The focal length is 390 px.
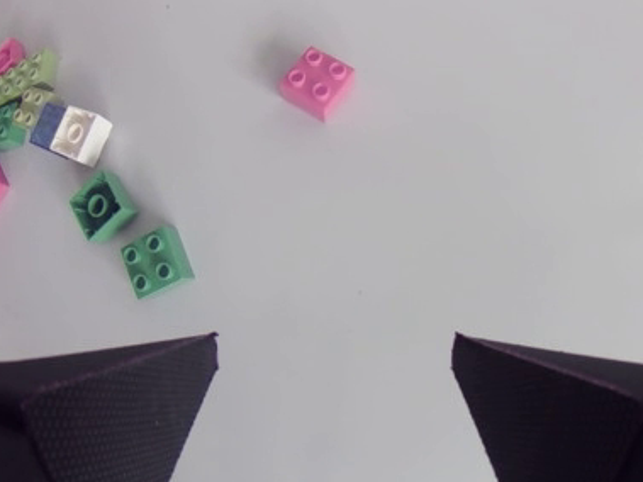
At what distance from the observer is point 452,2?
21.9cm

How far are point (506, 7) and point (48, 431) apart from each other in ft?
1.036

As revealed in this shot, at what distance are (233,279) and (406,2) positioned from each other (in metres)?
0.210

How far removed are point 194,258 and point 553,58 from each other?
0.891ft

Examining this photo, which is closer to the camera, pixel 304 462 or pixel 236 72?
pixel 304 462

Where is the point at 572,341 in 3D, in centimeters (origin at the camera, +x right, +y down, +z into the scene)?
(15.5, 6.3, 19.7)

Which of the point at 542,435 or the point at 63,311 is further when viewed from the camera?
the point at 63,311

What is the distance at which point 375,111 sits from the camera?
0.215 m

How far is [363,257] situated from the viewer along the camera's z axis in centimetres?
20.9

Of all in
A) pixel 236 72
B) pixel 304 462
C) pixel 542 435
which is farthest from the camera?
pixel 236 72

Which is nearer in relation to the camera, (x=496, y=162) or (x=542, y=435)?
(x=542, y=435)

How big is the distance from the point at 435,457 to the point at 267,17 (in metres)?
0.296

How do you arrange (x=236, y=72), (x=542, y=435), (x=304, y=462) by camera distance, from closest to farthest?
(x=542, y=435)
(x=304, y=462)
(x=236, y=72)

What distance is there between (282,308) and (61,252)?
0.158 meters

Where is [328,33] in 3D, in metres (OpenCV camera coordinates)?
(0.003, -0.132, 0.221)

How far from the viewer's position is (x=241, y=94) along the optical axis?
22.0cm

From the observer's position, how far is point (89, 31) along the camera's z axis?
234 millimetres

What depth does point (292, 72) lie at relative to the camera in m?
0.196

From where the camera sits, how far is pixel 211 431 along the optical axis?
0.672 feet

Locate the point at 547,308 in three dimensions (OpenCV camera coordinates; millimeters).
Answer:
(134, 40, 200)

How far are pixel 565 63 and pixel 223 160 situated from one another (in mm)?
241

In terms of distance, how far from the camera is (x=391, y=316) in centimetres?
20.5

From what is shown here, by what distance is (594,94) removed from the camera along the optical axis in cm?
20.9
